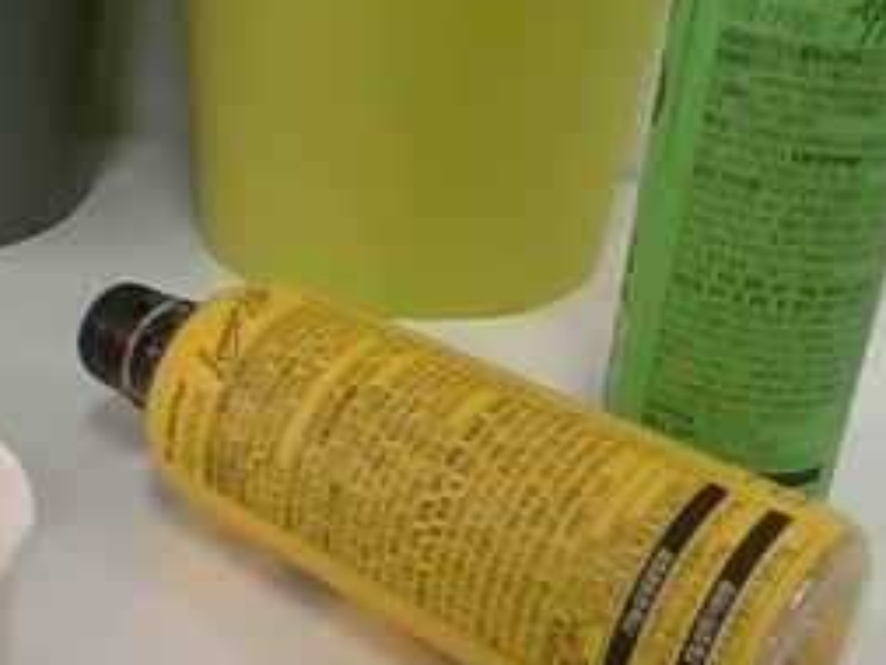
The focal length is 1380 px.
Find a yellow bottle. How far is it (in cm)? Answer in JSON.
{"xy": [702, 624], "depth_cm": 25.2}
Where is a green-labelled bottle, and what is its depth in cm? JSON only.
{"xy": [807, 43], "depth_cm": 29.7}
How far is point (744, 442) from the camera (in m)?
0.342
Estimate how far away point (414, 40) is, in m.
0.432
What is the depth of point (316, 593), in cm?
33.8
